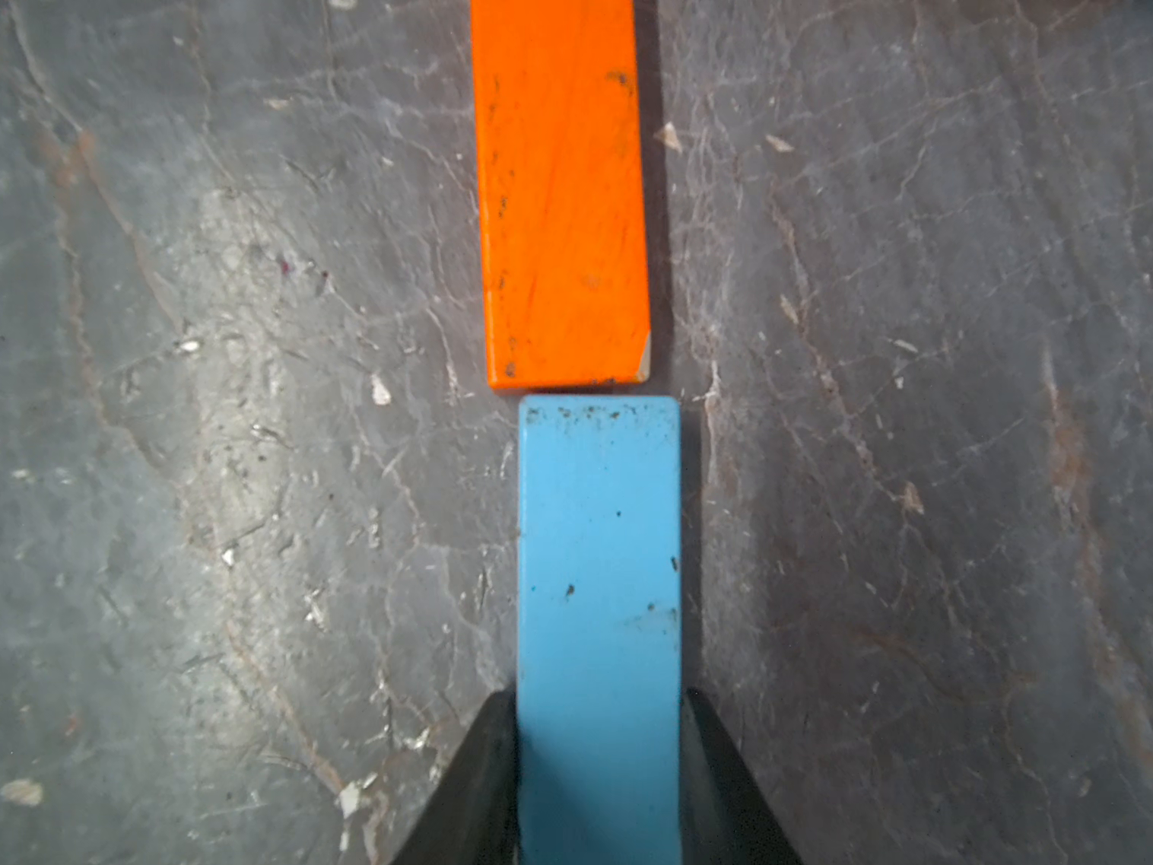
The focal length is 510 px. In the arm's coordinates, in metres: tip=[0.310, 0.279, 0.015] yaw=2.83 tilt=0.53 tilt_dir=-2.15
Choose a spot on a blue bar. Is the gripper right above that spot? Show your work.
Blue bar: pixel (598, 692)
Spot straight below the gripper: (602, 734)
Offset right in the picture ≈ -0.002 m
Offset up in the picture ≈ 0.011 m
Picture right, in the arm's axes = (cos(yaw), sin(yaw)) = (cos(2.83), sin(2.83)) = (-0.952, 0.307)
Picture up, in the arm's axes = (-sin(yaw), cos(yaw)) = (-0.307, -0.952)
Move = offset right × picture right + offset up × picture up = -0.002 × (-0.952, 0.307) + 0.011 × (-0.307, -0.952) = (-0.001, -0.011) m
New position = tip + move = (0.310, 0.279) + (-0.001, -0.011) = (0.309, 0.268) m
Length of the move = √((-0.001)² + (-0.011)²) = 0.011 m
Lined up (within 0.02 m)? 0.011 < 0.02, so yes
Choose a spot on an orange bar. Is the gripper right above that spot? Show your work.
Orange bar: pixel (563, 236)
Spot straight below the gripper: (602, 734)
Offset right in the picture ≈ -0.009 m
Offset up in the picture ≈ 0.084 m
Picture right, in the arm's axes = (cos(yaw), sin(yaw)) = (cos(2.83), sin(2.83)) = (-0.952, 0.307)
Picture up, in the arm's axes = (-sin(yaw), cos(yaw)) = (-0.307, -0.952)
Move = offset right × picture right + offset up × picture up = -0.009 × (-0.952, 0.307) + 0.084 × (-0.307, -0.952) = (-0.017, -0.083) m
New position = tip + move = (0.310, 0.279) + (-0.017, -0.083) = (0.293, 0.196) m
Length of the move = √((-0.017)² + (-0.083)²) = 0.085 m
Lined up (within 0.02 m)? 0.085 ≥ 0.02, so no
